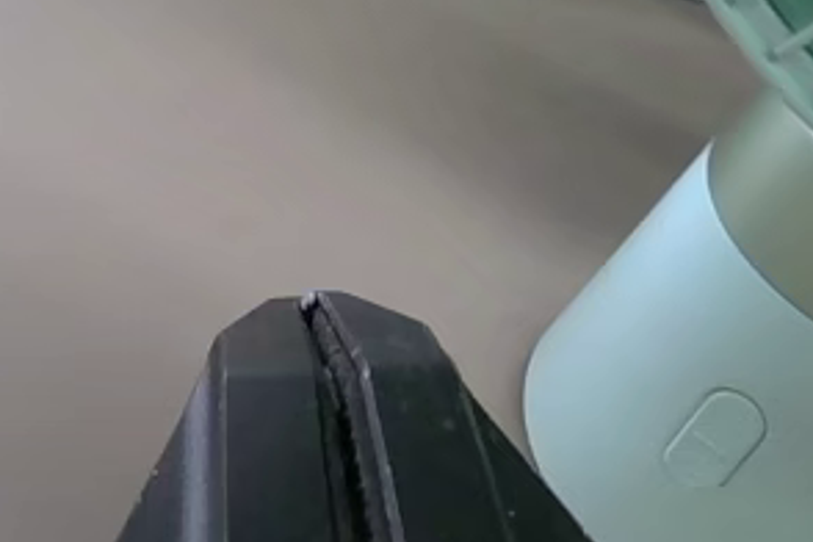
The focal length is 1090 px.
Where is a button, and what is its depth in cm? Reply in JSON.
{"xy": [714, 435], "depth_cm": 18.0}
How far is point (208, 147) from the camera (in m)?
0.261
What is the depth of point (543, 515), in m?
0.067
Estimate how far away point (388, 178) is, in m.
0.263
